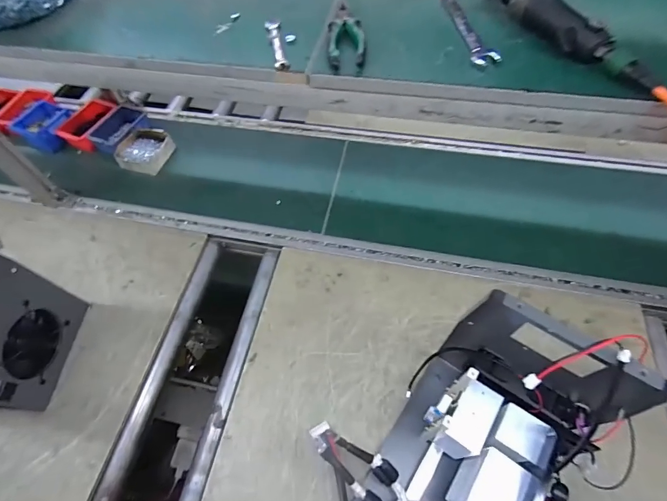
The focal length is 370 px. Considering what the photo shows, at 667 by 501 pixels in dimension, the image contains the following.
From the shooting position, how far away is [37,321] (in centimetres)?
62.5

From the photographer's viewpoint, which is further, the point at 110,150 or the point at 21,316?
the point at 110,150

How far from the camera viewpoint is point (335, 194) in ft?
2.838

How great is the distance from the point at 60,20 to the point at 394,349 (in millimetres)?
805

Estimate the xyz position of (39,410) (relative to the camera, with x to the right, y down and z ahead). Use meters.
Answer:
(-0.515, 0.279, 0.645)

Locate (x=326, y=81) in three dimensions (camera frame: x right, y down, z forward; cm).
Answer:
(-0.9, -22.1, 47.3)

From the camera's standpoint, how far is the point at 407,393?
645 millimetres

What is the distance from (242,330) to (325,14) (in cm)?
57.4

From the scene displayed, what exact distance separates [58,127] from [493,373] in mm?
1150

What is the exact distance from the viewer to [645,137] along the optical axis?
459 mm

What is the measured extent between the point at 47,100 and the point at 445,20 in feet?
3.692

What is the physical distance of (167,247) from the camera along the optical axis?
810 mm

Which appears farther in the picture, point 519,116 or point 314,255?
point 314,255

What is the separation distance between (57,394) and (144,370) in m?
0.153

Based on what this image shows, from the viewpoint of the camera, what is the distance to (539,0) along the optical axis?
0.465m

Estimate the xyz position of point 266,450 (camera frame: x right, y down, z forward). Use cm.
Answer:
(-11.0, 32.5, 61.3)

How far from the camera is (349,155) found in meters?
0.908

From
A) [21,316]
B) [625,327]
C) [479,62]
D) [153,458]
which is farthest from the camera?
[153,458]

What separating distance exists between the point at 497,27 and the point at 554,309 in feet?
1.655

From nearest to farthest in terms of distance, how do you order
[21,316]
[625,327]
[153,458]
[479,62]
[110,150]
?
1. [479,62]
2. [21,316]
3. [625,327]
4. [110,150]
5. [153,458]

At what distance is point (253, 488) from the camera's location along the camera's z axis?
588 millimetres

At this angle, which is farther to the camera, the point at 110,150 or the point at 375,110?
the point at 110,150

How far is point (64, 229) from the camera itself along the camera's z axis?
838 mm
